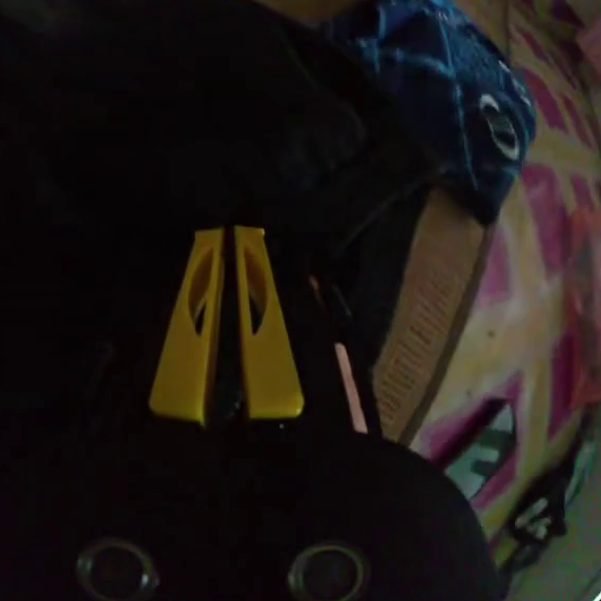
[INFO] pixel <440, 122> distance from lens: 281 mm
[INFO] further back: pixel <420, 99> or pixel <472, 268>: pixel <472, 268>
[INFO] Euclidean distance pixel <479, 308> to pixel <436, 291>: 71 mm
